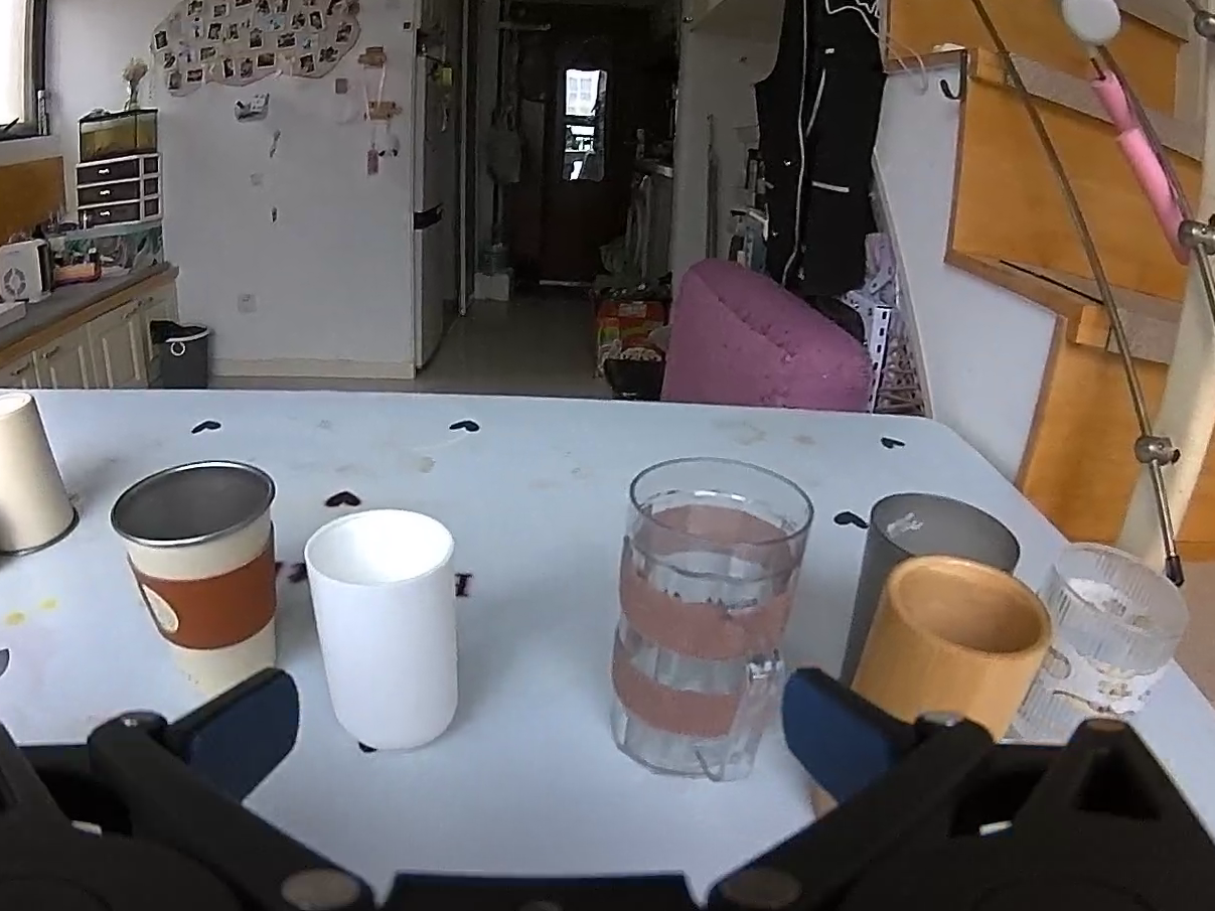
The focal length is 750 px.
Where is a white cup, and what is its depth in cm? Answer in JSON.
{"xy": [386, 632], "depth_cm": 28.6}
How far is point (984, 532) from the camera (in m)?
0.313
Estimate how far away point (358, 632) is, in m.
0.285
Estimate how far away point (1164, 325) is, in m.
0.484
